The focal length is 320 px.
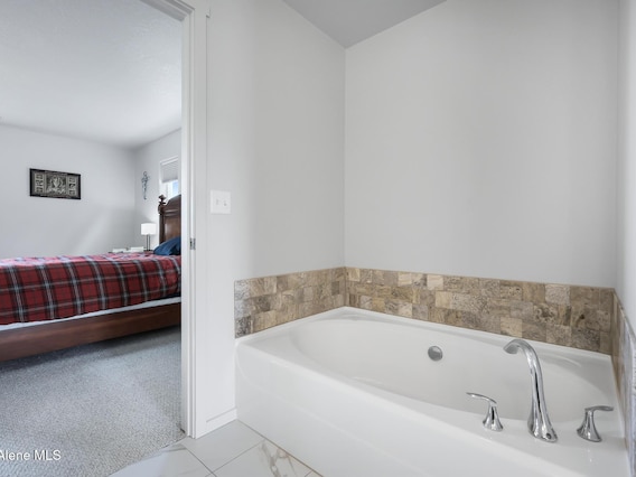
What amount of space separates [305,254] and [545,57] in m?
1.67

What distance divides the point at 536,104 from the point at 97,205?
20.0ft

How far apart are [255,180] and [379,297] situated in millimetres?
1172

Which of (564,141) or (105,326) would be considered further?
(105,326)

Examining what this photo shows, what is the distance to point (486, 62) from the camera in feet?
5.94

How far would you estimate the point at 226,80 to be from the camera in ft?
5.46

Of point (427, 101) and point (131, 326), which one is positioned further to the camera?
point (131, 326)

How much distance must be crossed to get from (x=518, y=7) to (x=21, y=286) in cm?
368

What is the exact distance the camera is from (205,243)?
1.58 metres

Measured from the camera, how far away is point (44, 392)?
1949mm

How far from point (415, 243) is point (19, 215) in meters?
5.66

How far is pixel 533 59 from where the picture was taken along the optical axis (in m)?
1.68

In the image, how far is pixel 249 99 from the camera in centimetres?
178

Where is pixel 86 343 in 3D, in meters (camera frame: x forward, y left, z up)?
(2.65, 2.01, -0.91)

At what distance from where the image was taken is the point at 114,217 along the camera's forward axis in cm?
548

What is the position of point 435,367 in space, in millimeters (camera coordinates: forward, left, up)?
(1797, -648, -720)

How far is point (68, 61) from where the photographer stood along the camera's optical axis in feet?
9.08

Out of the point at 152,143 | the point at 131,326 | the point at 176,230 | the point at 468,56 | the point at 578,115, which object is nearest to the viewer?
the point at 578,115

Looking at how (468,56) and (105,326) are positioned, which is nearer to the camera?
(468,56)

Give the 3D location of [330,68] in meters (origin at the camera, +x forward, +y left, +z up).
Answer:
(2.31, -0.09, 1.24)

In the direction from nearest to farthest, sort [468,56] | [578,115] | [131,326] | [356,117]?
[578,115] → [468,56] → [356,117] → [131,326]

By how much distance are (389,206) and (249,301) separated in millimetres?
1133

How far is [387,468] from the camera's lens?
1.11m
